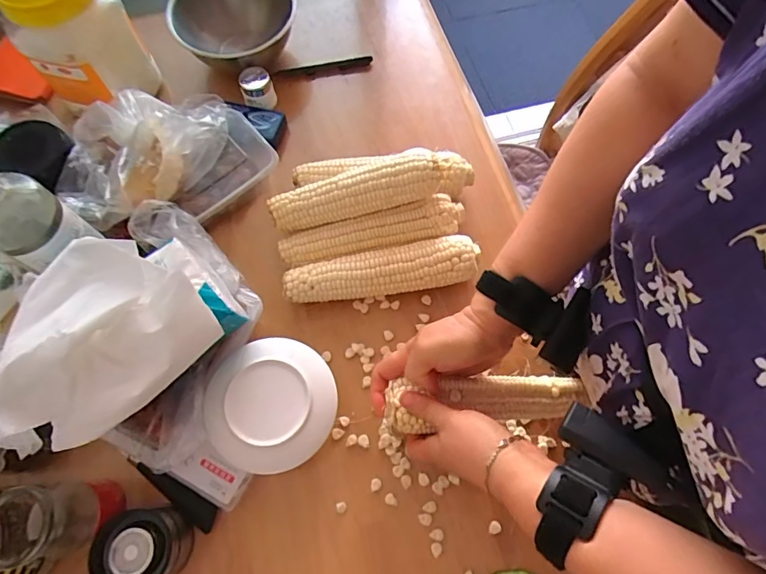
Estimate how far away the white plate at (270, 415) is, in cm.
42.5
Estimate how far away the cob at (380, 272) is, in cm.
51.0
